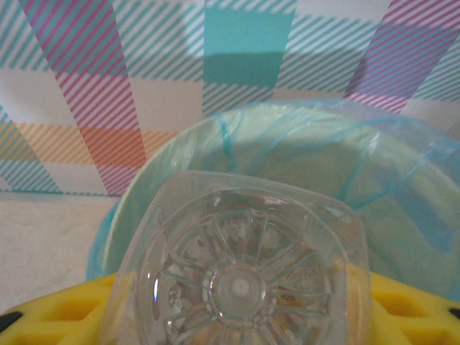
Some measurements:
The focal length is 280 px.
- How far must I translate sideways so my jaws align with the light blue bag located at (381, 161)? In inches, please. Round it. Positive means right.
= +5
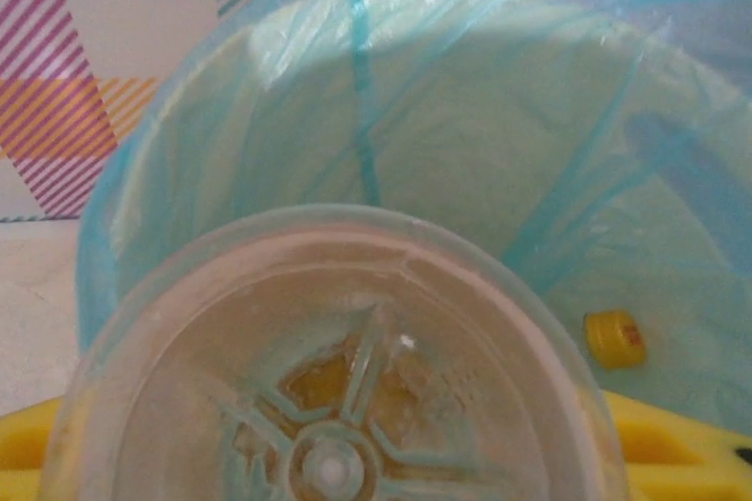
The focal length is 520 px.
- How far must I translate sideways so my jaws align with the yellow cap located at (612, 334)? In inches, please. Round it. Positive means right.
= +6
